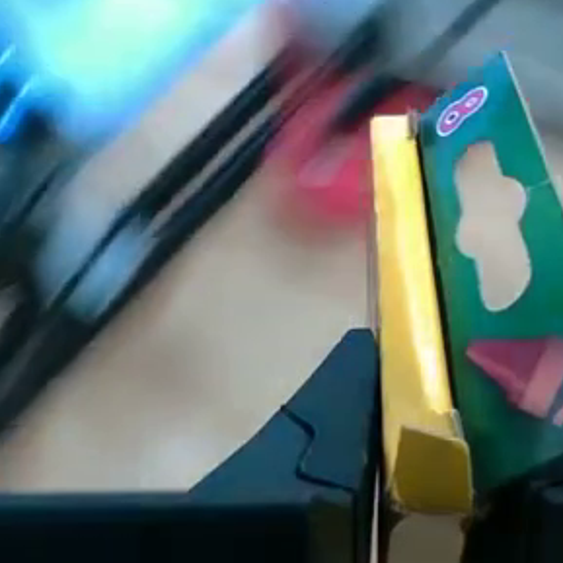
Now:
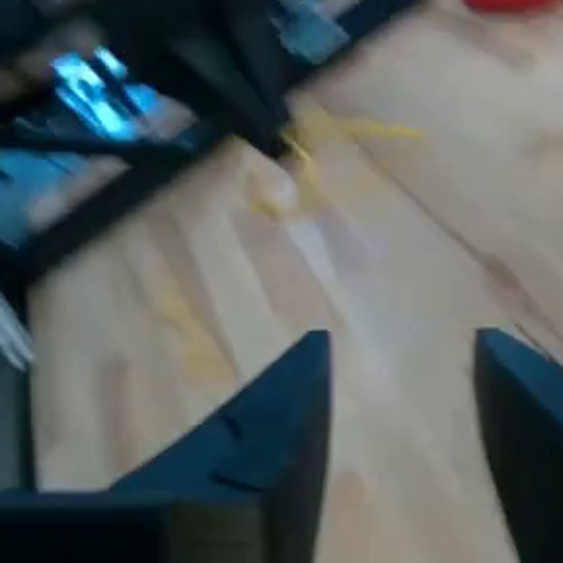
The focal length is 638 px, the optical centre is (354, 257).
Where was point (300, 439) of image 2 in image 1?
on the gripper
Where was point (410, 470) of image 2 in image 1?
out of view
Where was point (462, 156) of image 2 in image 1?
hidden
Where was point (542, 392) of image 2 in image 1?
on the gripper
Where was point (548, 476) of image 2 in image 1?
on the gripper
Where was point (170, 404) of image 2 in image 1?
out of view
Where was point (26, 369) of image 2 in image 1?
out of view
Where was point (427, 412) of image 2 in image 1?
out of view
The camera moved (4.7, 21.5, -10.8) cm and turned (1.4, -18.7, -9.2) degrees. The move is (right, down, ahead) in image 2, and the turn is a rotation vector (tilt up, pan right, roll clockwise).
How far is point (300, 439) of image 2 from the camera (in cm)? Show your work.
In image 1: it moves with the camera, so can't triangulate
Estimated depth ~ 7.2 cm
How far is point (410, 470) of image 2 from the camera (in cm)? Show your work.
In image 1: out of view, so can't triangulate
Estimated depth ~ 36.8 cm
